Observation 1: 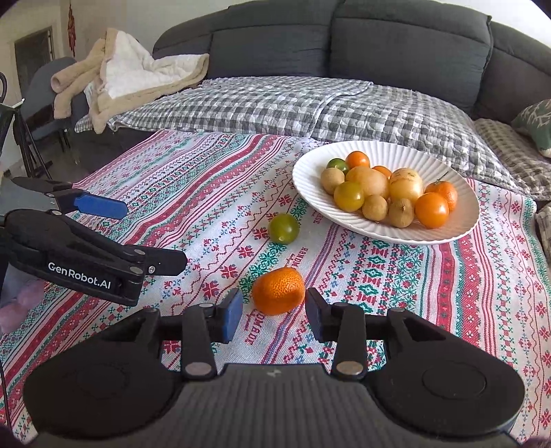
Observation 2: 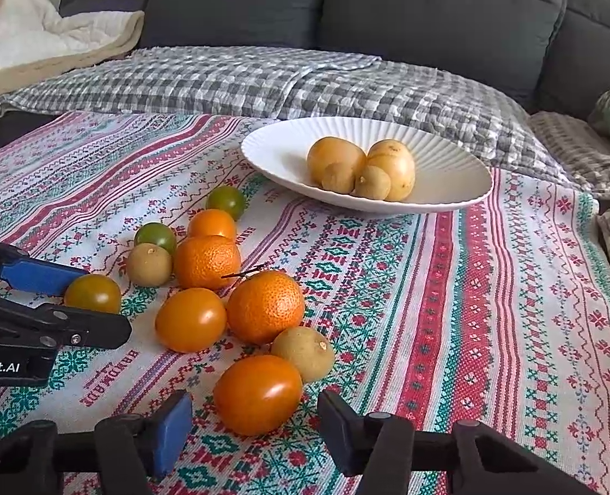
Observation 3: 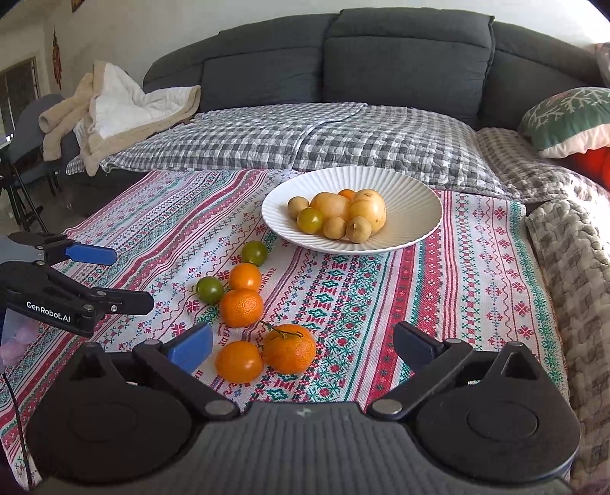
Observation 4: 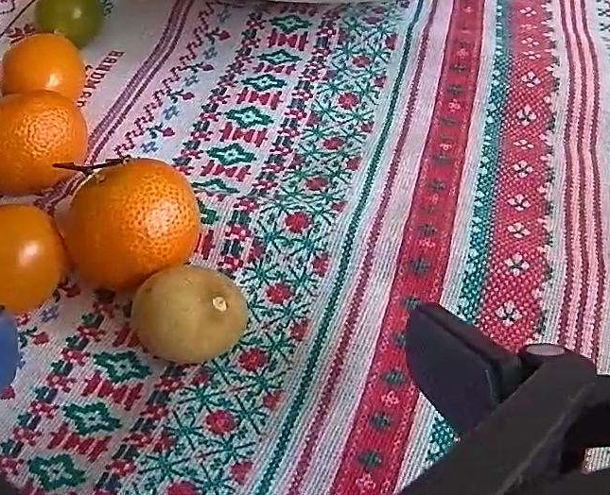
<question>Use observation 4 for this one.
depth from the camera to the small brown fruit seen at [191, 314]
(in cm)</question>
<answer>Approximately 17.0 centimetres.</answer>
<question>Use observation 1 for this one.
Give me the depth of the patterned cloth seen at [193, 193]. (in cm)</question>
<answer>Approximately 31.3 centimetres.</answer>
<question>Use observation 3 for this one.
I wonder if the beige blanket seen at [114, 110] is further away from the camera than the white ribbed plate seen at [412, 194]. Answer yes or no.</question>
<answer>Yes.</answer>
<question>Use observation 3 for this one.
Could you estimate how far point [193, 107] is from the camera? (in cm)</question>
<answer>Approximately 106.9 centimetres.</answer>
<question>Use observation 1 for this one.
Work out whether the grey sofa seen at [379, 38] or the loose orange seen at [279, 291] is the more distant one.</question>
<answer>The grey sofa.</answer>
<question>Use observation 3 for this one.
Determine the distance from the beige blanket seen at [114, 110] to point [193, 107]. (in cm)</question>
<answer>Approximately 39.1 centimetres.</answer>
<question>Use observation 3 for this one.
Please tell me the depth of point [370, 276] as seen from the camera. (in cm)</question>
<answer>Approximately 27.2 centimetres.</answer>
